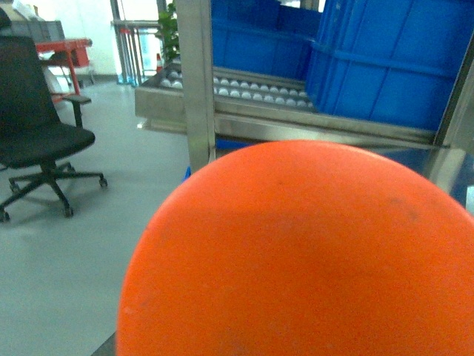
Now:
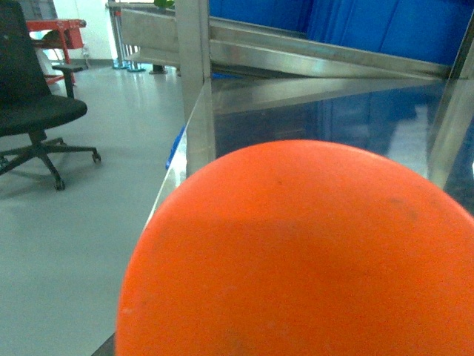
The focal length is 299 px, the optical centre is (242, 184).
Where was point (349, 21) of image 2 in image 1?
[342, 92]
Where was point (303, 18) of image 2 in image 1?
[301, 67]
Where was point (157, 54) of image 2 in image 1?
[166, 124]
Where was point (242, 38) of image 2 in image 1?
[244, 110]
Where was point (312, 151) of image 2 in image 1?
on the gripper
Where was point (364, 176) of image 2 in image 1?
on the gripper
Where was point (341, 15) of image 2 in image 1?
[334, 87]
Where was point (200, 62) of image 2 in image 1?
[206, 135]
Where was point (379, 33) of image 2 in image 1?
[370, 101]
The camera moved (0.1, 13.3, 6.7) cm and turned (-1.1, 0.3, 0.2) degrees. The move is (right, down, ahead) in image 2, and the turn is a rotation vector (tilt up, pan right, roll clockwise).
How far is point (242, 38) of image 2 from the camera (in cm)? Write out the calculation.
Match in image 1: (244, 110)
Lens distortion: small
Corrected for the turn = (244, 110) rotated by (1.1, -0.3, -0.2) degrees = (242, 104)
Disparity in y = 104 − 38 = 66 px
Pixels from centre = 104 − 184 = -80 px
Depth = (focal length × move down − pixels from centre × move ahead) ÷ disparity = (299 × 13.3 − (-80) × 6.7) ÷ 66 = (3976.7 − (-536)) ÷ 66 = 4512.7 ÷ 66 = 68.4 cm
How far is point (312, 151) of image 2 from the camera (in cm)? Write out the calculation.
Match in image 1: it moves with the camera, so can't triangulate
Estimated depth ≈ 7.6 cm
